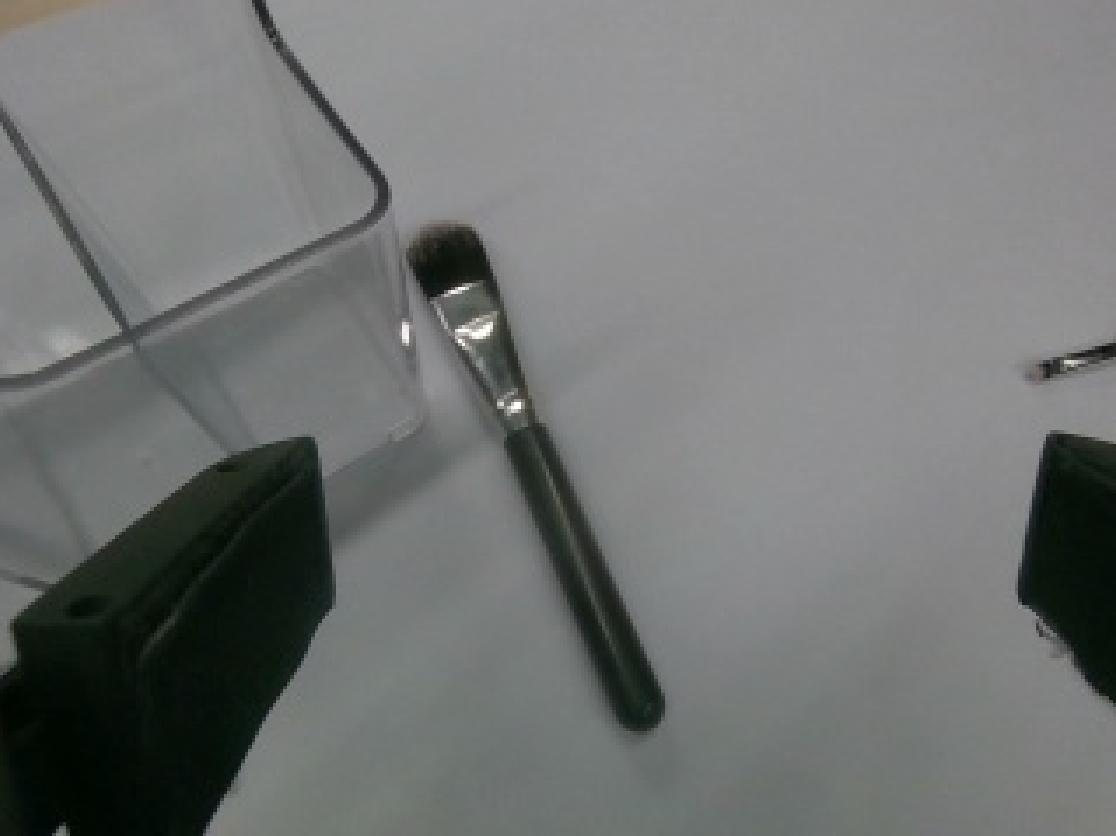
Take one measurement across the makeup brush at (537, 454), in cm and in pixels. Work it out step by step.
True size ~ 14.1 cm
Opposite edges: (432, 225), (658, 718)
Size in pixels = sqrt((658 - 432)**2 + (718 - 225)**2) = 542 px
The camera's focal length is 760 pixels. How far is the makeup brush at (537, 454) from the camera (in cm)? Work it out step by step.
Distance from the camera = focal length * true size / size in pixels = 760 * 14.1 / 542 = 19.8 cm
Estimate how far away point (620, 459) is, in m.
0.196
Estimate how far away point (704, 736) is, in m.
0.173
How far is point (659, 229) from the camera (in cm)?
22.6
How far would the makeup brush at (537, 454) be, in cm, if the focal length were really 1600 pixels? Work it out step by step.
Distance from the camera = focal length * true size / size in pixels = 1600 * 14.1 / 542 = 41.6 cm
